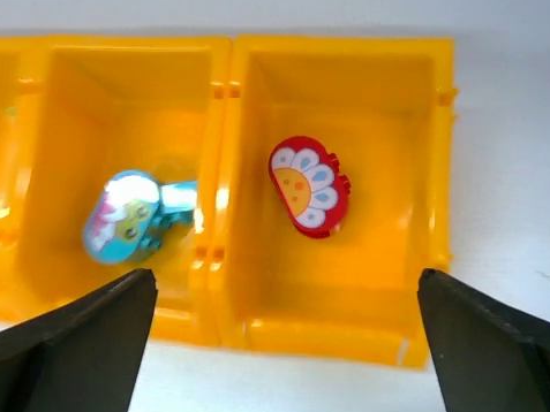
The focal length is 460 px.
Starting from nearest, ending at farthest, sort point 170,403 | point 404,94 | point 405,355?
point 405,355
point 404,94
point 170,403

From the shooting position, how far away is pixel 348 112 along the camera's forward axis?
0.31 m

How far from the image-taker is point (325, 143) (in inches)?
12.40

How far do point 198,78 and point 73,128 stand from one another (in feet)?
0.29

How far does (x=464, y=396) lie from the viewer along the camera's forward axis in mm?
109

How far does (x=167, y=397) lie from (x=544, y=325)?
27.0 centimetres

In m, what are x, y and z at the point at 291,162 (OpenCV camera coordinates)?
(0.010, -0.027, 0.281)

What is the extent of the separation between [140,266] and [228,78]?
0.488ft

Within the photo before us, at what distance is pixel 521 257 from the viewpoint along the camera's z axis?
28.4 centimetres

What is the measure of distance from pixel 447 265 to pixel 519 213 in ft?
0.34

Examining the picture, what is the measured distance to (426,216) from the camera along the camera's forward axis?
231mm

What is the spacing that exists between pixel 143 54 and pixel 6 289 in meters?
0.16

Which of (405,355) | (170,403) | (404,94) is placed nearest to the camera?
(405,355)

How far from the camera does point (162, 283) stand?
1.034 feet

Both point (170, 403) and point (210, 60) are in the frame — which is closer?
point (210, 60)

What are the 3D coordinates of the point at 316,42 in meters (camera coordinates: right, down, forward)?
(0.023, -0.089, 0.248)

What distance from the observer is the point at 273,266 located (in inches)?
12.04

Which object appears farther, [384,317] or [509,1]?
[509,1]

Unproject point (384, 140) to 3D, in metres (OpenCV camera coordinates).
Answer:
(0.075, -0.044, 0.309)

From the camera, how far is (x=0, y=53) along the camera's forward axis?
281 mm

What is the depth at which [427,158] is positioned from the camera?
0.788 feet

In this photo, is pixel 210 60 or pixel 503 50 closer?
pixel 210 60

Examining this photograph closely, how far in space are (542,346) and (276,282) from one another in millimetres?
232
